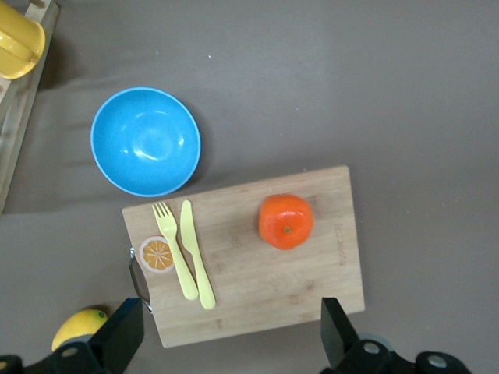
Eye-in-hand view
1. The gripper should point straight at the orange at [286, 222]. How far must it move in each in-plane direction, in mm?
54 mm to the right / 2 mm up.
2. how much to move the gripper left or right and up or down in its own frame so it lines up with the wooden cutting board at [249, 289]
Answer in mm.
6 mm to the right / 116 mm down.
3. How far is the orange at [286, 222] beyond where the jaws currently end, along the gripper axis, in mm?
~223 mm.
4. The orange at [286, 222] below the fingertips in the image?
No.
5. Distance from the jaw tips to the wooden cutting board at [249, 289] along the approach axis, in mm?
~290 mm.
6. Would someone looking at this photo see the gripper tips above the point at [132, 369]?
Yes.
